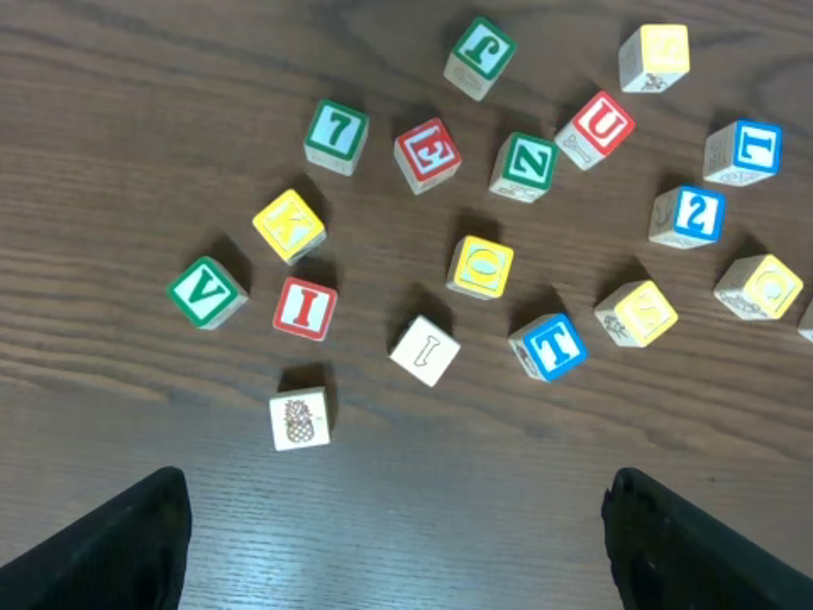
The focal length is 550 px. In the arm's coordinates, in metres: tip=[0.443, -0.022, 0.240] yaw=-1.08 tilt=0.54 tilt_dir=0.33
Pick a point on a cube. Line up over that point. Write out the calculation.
Cube: pixel (741, 163)
Going straight down, the gripper lands at: (352, 392)
Gap right in the picture ~ 0.234 m
Gap up in the picture ~ 0.144 m
Picture right, in the arm's axes = (cos(yaw), sin(yaw)) = (cos(-1.08), sin(-1.08)) = (0.471, -0.882)
Picture up, in the arm's axes = (-sin(yaw), cos(yaw)) = (0.882, 0.471)
Move = gap right * picture right + gap up * picture up = 0.234 * (0.471, -0.882) + 0.144 * (0.882, 0.471) = (0.237, -0.139) m
Target = tip + move = (0.443, -0.022) + (0.237, -0.139) = (0.680, -0.161) m
Length of the move = sqrt(0.237**2 + (-0.139)**2) = 0.275 m
Lined up already (within 0.02 m)? 0.275 >= 0.02, so no
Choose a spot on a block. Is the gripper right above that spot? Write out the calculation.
Block: pixel (636, 314)
Going straight down, the gripper lands at: (352, 392)
Gap right in the picture ~ 0.166 m
Gap up in the picture ~ 0.050 m
Picture right, in the arm's axes = (cos(yaw), sin(yaw)) = (cos(-1.08), sin(-1.08)) = (0.471, -0.882)
Picture up, in the arm's axes = (-sin(yaw), cos(yaw)) = (0.882, 0.471)
Move = gap right * picture right + gap up * picture up = 0.166 * (0.471, -0.882) + 0.050 * (0.882, 0.471) = (0.122, -0.123) m
Target = tip + move = (0.443, -0.022) + (0.122, -0.123) = (0.565, -0.145) m
Length of the move = sqrt(0.122**2 + (-0.123)**2) = 0.173 m
Lined up (within 0.02 m)? 0.173 >= 0.02, so no
